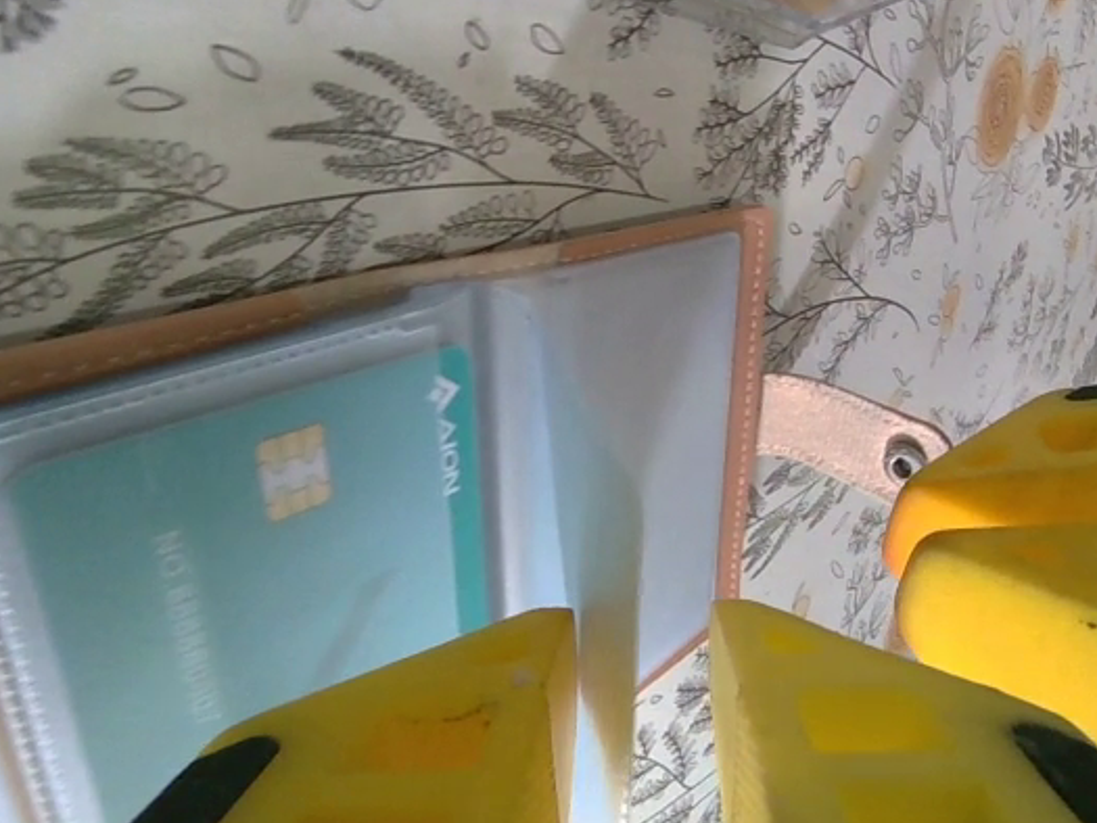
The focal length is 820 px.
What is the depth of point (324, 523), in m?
0.105
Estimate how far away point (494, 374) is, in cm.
12.2
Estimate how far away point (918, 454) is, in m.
0.169
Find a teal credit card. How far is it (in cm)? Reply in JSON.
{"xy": [239, 558], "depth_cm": 9.7}
